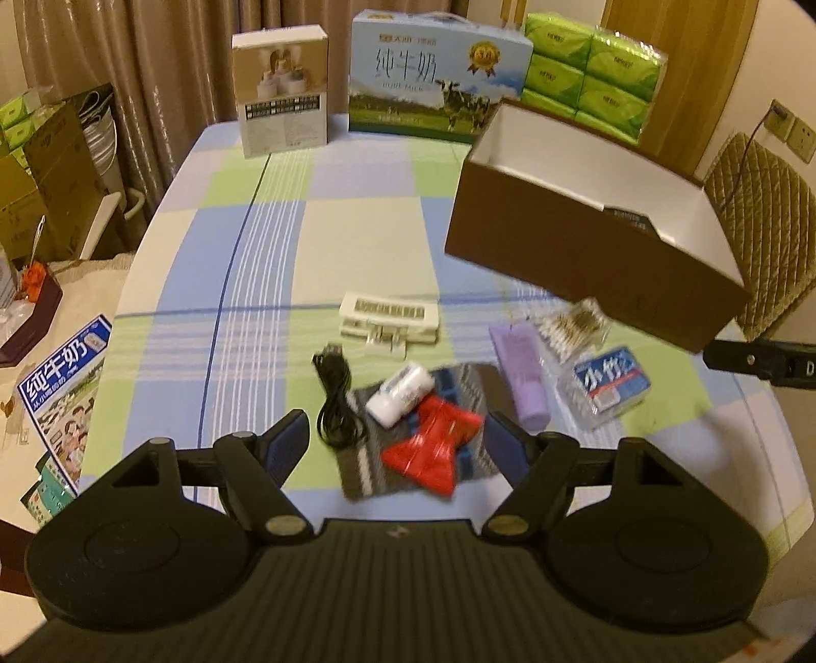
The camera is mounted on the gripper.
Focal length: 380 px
Seen in the photo, is the white carton seen at (x=283, y=97) positioned left or right of the purple tube?

left

Imagine someone sliding the purple tube over to the cream plug strip. Right or left, in the image?

left

Which side of the image would the cream plug strip move toward on its way to the brown box seen at (x=586, y=254), the left or the right?

right

Looking at the picture, would you say the brown box seen at (x=586, y=254) is left or right of the red wrapper?

right

With the brown box seen at (x=586, y=254) as the reference, is the milk carton seen at (x=434, y=76) to its left or right in the image?

left

Locate the white roll first; is the brown box seen at (x=586, y=254) on its left or right side in the image?

right

Is the white roll narrow enough for the robot's fingers, which open to 0.017 metres? Write 1 for yes and 0 for no.

0

Which way must the grey cloth seen at (x=367, y=459) move to reach the purple tube, left or right?

right

